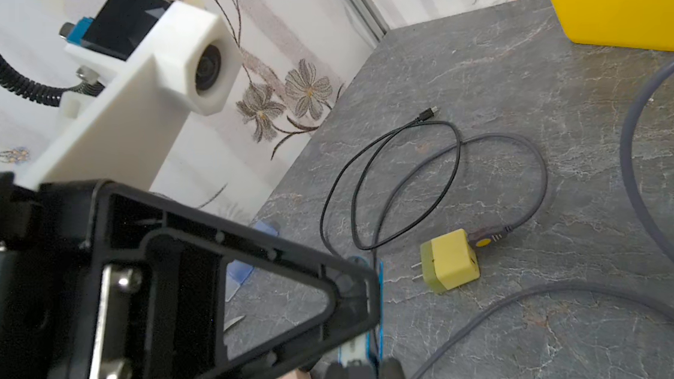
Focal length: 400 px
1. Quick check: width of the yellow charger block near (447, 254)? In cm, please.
It measures about 4.7 centimetres.
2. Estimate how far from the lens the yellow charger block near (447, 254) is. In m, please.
About 0.350 metres.
